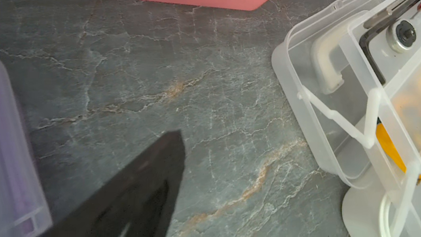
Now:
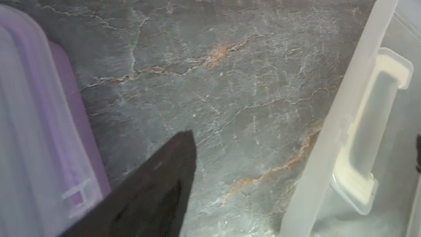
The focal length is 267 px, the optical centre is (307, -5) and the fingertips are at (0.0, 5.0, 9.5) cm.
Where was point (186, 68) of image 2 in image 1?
[141, 105]
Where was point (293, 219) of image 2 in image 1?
out of view
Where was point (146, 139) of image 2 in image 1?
[97, 179]
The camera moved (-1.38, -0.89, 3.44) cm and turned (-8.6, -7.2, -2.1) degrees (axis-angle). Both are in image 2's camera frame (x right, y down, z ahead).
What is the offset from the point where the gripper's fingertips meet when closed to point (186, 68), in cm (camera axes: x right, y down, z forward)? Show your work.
In image 1: (141, 105)
Lens distortion: small, but non-square pixels can throw off triangulation
Estimated depth ≈ 21.8 cm
Right of the camera ≈ -9.9 cm
Down from the camera ≈ 5.6 cm
From the fingertips = (right, down, depth) − fingertips = (-9.9, 5.6, 21.8) − (0.0, 5.0, 9.5) = (-9.9, 0.6, 12.3) cm
Would closing now pinch that exact spot? no
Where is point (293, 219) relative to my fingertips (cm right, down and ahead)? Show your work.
In image 1: out of view, so can't triangulate
Estimated depth ≈ 21.8 cm
Right of the camera ≈ -1.2 cm
Down from the camera ≈ 17.1 cm
From the fingertips = (right, down, depth) − fingertips = (-1.2, 17.1, 21.8) − (0.0, 5.0, 9.5) = (-1.2, 12.1, 12.3) cm
Would closing now pinch that exact spot? no
